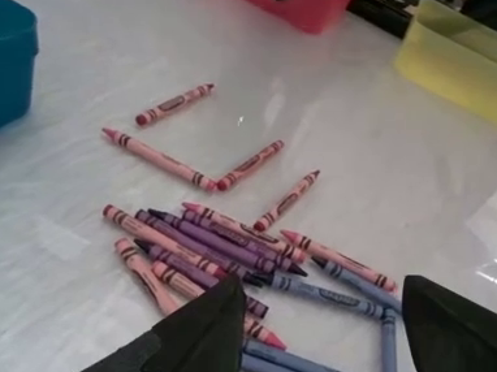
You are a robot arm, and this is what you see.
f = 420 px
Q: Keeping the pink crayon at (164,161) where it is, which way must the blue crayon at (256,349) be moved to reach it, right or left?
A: Left.
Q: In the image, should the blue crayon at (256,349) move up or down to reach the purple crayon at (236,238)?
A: Up.
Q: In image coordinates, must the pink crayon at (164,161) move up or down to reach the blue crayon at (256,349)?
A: Down.
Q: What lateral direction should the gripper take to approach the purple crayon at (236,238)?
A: Left.
